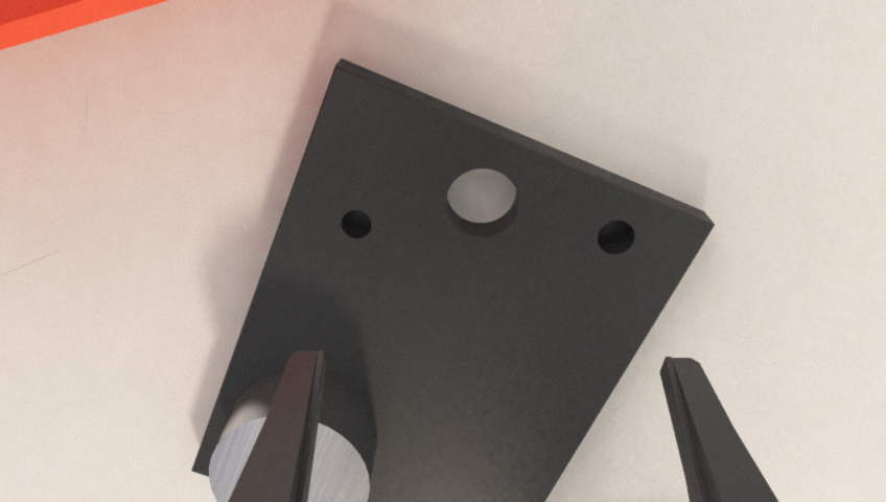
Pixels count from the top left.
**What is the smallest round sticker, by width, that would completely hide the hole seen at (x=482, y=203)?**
around 2 centimetres

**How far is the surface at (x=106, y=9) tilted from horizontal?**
around 0°

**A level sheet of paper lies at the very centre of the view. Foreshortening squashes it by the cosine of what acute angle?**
around 24°

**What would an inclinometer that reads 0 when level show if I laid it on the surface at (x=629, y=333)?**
around 0°

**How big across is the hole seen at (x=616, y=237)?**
around 1 centimetre

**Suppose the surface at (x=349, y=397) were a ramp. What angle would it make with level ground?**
around 90°

